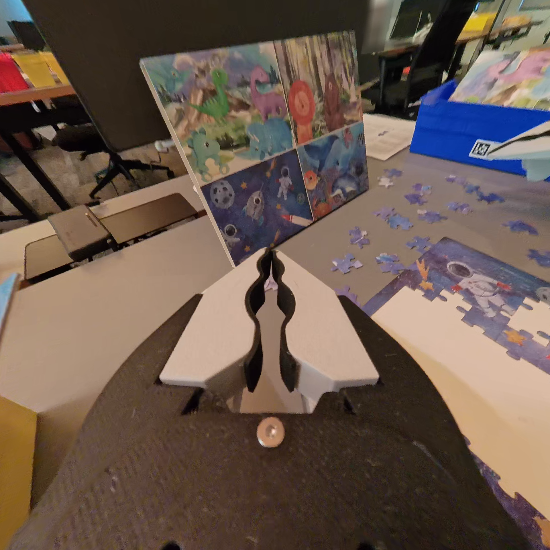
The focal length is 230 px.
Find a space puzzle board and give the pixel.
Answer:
(446, 342)

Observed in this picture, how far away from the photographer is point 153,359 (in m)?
0.070

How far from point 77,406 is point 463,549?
0.277m

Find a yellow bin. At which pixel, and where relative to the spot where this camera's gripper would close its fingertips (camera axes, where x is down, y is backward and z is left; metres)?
[15, 446], offset (0.140, -0.016, 0.190)

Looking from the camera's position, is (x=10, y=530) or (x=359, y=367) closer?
(x=359, y=367)

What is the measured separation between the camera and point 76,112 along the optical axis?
1194 mm

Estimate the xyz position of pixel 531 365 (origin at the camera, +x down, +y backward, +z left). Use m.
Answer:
(0.082, -0.209, -0.232)

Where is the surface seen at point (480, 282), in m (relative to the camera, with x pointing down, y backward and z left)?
(0.009, -0.273, -0.243)

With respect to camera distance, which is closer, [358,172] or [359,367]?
[359,367]

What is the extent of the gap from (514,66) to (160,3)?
719 mm

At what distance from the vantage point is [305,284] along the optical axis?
0.103m

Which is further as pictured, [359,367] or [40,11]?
[40,11]

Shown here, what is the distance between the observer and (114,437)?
52 mm

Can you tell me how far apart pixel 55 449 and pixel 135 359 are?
0.211 m

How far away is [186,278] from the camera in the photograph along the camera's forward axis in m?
0.304

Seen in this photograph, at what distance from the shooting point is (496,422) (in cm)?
18.2

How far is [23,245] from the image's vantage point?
369mm

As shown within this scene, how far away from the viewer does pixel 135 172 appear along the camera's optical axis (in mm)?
2107

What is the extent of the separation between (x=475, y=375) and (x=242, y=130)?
0.342m
